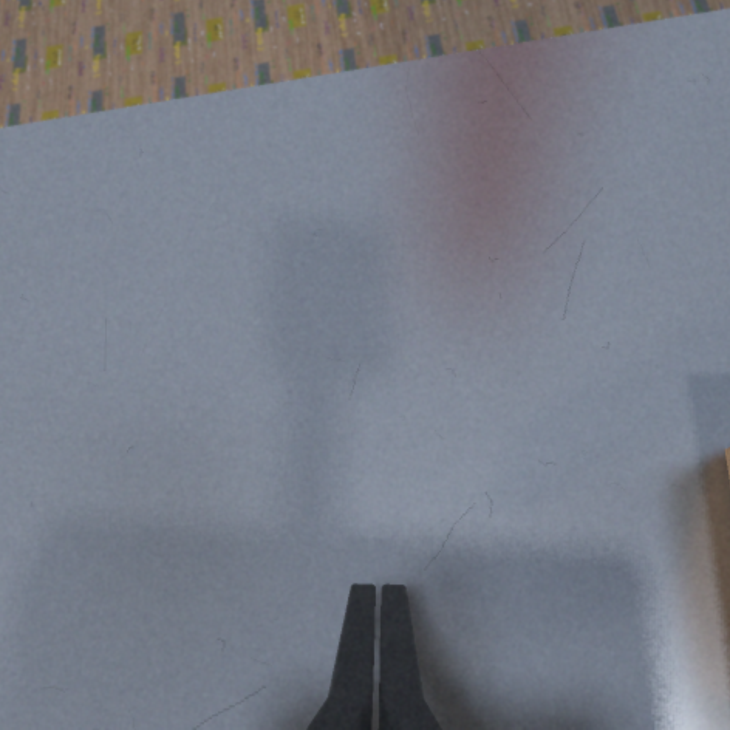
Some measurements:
Along the tool axis, the point at (169, 228) sits beyond the tool tip by 3.2 inches.
The side-to-side move that centers the gripper on the point at (713, 678) is 2.8 inches right.
Moving straight along its axis, the tool tip reaches the level of the point at (184, 622) after 0.8 inches.
Laterally, the point at (169, 228) lies away from the gripper tips by 2.4 inches left.
For the TCP to aim directly at the point at (184, 622), the required in-plane correction is 1.8 inches left and 0.7 inches down.
Along the gripper's pointing direction, the point at (713, 678) lies ahead of the fingertips by 0.2 inches.
